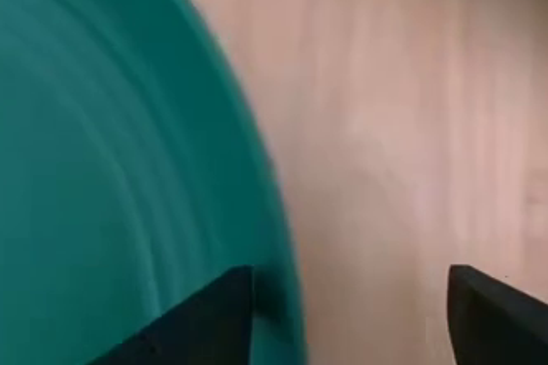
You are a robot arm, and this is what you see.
How does the arm need to move the fingertips, in the gripper frame, to reach the dark green plate at (20, 185)?
=> Left by 7.9 cm; up by 1.2 cm; forward by 2.8 cm.
